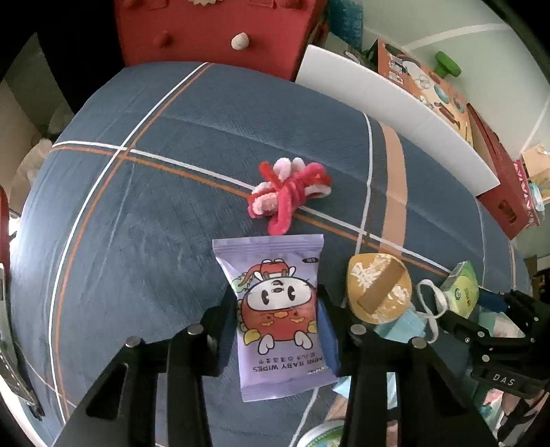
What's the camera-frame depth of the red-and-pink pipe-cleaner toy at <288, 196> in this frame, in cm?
Roughly 12.0 cm.
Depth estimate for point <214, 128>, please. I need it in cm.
It's roughly 15.0 cm from the lens.
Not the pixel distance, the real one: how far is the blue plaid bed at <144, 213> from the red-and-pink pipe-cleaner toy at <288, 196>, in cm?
Somewhere around 9.5 cm.
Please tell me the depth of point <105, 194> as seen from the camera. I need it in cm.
Estimated at 11.7 cm.
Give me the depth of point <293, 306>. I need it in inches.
Estimated at 4.1 in.
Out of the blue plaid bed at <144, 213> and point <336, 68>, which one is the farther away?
Point <336, 68> is more distant.
